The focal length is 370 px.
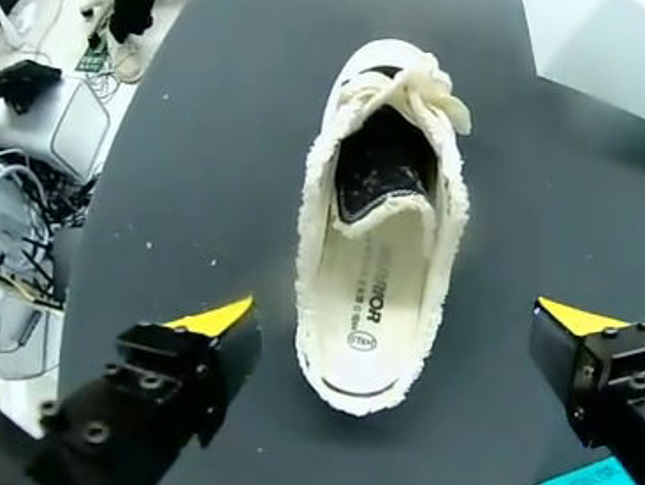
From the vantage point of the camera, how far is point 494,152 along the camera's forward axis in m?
0.285

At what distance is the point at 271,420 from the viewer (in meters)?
0.227

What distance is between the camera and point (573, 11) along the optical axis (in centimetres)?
23.7

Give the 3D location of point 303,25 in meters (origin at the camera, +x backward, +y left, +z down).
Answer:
(-0.304, 0.026, -0.199)

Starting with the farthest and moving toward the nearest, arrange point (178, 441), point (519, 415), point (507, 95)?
point (507, 95) → point (519, 415) → point (178, 441)

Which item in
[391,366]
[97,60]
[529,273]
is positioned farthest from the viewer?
[97,60]

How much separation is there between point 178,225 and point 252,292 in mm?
72

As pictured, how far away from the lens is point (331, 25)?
30.6 centimetres

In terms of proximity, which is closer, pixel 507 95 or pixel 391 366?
pixel 391 366

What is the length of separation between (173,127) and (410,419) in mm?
278

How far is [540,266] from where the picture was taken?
26.2 cm

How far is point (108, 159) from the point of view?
26.3cm

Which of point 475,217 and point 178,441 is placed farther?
point 475,217

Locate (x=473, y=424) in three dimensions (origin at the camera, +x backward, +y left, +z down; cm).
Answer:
(-23.1, -10.0, 13.8)

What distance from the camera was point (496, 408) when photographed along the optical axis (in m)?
0.234

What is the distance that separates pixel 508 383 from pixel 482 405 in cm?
2.6

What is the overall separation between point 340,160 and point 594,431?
193mm

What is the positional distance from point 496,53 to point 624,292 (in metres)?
0.278

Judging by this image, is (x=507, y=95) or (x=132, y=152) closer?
(x=132, y=152)

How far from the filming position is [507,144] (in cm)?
28.7

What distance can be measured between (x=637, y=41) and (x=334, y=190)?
0.322 meters

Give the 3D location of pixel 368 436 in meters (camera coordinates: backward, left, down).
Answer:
(-0.228, -0.024, 0.134)

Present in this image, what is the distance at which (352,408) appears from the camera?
0.626ft
